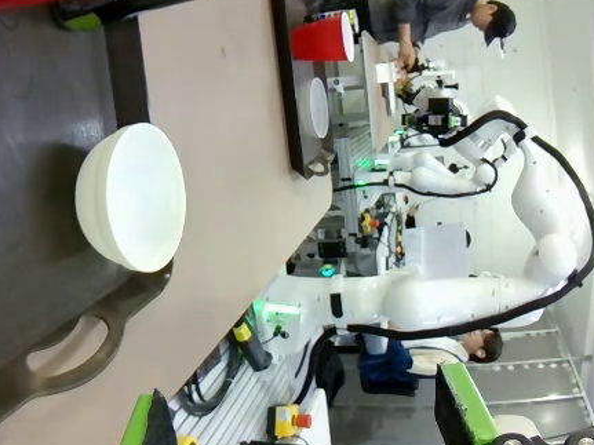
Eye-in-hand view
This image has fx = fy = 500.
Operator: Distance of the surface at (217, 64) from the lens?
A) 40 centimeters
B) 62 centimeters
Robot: B
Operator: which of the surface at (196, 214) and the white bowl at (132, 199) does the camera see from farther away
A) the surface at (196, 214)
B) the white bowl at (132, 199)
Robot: A
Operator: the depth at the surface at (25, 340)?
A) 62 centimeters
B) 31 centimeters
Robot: B
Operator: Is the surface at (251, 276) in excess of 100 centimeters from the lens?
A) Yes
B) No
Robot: B
